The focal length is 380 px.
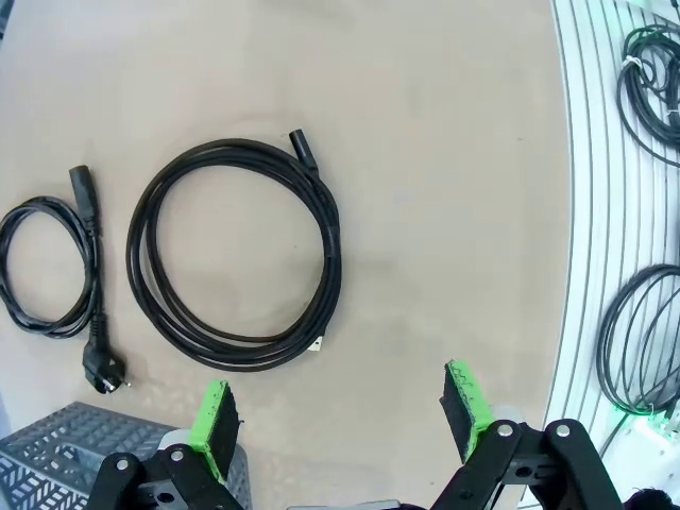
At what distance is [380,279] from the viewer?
0.917ft

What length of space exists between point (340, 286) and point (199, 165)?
0.460 feet

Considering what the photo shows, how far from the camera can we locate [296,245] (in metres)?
0.28

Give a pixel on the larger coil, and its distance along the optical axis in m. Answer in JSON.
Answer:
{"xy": [234, 257], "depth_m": 0.280}

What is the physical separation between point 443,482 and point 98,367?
1.041 ft

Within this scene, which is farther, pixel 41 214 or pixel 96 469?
pixel 41 214

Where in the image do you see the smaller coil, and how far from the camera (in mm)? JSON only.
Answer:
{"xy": [51, 283], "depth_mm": 290}

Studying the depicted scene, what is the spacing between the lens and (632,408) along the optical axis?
42.6cm

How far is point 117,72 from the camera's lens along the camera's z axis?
261 mm

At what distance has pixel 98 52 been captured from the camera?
0.844 feet

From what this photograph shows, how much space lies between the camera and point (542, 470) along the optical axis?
0.283ft

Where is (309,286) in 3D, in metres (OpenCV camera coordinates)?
(-0.027, 0.008, 0.281)

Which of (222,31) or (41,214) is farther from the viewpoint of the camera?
(41,214)

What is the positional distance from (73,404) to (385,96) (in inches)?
15.74

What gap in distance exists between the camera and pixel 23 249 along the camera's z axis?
287 millimetres

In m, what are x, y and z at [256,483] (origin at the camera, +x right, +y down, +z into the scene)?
(-0.082, 0.190, 0.307)

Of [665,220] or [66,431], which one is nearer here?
[66,431]

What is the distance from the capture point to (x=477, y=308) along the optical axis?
0.28 m

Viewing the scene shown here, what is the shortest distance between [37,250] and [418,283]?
35.3 centimetres
